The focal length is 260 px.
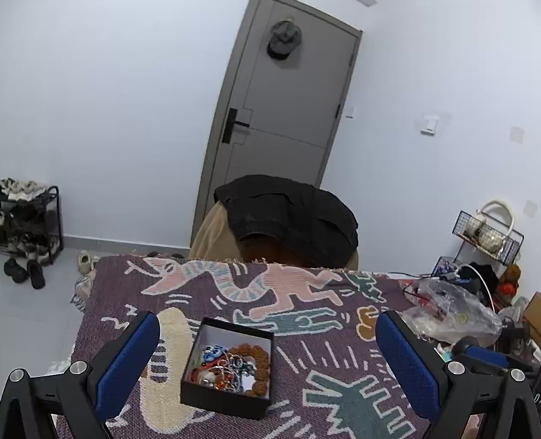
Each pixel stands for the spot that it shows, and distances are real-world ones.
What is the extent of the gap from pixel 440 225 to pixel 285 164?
114.0 centimetres

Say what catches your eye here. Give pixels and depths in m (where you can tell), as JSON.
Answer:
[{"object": "small black box", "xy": [224, 397], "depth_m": 0.231}, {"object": "patterned purple cloth", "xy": [306, 427], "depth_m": 0.249}, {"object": "crumpled clear plastic bag", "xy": [449, 314]}]

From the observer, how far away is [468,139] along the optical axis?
0.849 metres

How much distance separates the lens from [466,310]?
47.1 centimetres

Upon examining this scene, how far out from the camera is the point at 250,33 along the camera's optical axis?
1347 millimetres

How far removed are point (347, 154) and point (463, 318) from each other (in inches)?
54.78

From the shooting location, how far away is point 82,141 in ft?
4.176

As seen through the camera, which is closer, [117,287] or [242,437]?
[242,437]

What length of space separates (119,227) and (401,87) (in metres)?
2.023

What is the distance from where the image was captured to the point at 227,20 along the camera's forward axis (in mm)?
1274

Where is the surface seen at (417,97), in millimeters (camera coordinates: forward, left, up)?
(1120, -787, 668)

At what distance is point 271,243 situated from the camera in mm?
773

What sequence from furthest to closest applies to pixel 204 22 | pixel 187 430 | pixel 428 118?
pixel 204 22
pixel 428 118
pixel 187 430

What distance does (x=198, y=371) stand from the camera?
0.912ft

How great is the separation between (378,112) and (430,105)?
1.299 feet

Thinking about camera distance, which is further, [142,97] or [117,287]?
[142,97]

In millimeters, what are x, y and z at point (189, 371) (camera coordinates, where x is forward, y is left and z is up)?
(257, 96, -179)

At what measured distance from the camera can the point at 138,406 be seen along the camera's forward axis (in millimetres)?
217
